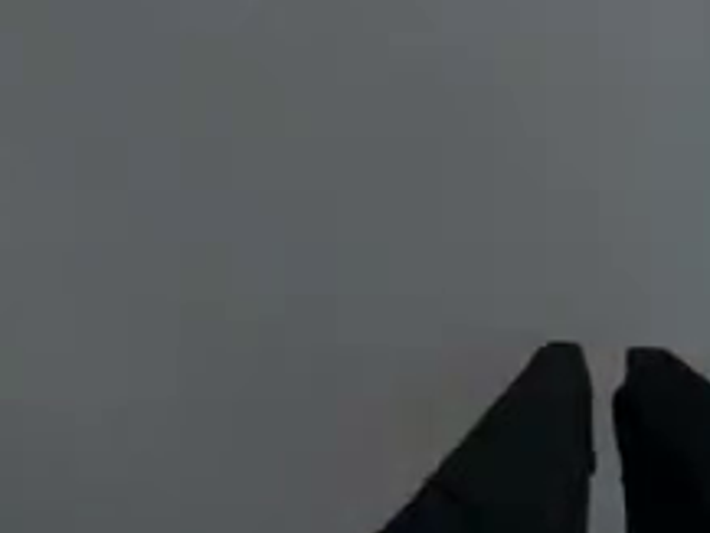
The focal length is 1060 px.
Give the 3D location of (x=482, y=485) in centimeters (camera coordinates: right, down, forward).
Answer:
(0.9, 1.5, 7.4)

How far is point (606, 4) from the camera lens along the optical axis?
0.149 meters

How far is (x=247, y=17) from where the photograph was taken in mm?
143

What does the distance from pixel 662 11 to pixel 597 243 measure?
0.117 feet

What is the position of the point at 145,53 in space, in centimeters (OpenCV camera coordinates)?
(-2.7, -2.8, 14.2)

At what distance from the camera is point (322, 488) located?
0.514ft

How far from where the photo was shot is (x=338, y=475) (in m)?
0.157

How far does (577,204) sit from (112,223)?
65 mm

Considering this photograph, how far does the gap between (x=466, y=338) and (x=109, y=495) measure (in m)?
0.054

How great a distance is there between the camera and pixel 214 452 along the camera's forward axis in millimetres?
154

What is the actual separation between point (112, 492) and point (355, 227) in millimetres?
49

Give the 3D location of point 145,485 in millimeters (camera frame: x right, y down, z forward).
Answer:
(-28, 30, 153)

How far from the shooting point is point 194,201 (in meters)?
0.147

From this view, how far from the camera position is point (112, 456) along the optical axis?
152 mm

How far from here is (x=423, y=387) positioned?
0.511 feet

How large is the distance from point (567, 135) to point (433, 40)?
2.4 cm

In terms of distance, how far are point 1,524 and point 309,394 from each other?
0.044 metres

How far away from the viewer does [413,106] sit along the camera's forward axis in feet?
0.487
